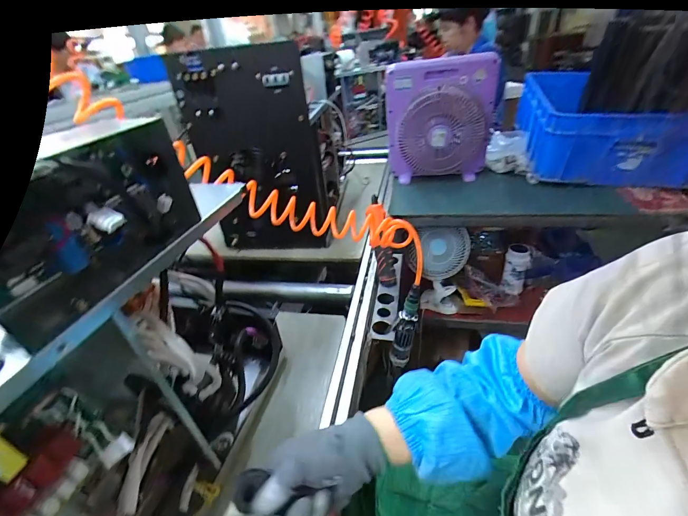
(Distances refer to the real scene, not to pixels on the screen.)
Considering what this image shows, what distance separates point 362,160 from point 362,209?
414 mm

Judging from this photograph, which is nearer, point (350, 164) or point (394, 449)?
point (394, 449)

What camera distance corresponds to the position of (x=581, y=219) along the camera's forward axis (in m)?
0.838

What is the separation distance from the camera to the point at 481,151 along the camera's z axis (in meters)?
1.081

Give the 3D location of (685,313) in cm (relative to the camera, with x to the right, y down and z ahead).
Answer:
(19.1, 3.1, 18.3)

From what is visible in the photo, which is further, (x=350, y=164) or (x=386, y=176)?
(x=350, y=164)

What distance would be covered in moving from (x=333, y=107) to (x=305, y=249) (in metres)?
0.365

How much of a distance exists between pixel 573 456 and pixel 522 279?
1.051 metres

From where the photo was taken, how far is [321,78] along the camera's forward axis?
0.826 meters

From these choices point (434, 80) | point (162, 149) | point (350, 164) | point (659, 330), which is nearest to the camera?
point (659, 330)

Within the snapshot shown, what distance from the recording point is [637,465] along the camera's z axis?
6.81 inches

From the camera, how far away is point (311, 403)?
1.715 ft

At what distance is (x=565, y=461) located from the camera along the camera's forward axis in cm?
21.0

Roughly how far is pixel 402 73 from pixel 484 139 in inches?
13.92

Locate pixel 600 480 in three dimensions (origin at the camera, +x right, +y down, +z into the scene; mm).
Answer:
(146, 127, 187)

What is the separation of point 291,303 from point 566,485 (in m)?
0.649

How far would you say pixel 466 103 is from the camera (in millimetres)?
976

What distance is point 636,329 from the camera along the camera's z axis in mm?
201

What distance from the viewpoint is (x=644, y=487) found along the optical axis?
0.550ft

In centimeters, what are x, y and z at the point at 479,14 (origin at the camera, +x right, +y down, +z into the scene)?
(84.0, -150.6, 202.4)

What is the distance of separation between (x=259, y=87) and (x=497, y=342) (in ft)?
2.029

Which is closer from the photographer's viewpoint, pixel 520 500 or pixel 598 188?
pixel 520 500

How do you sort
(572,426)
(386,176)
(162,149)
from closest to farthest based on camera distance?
(572,426)
(162,149)
(386,176)
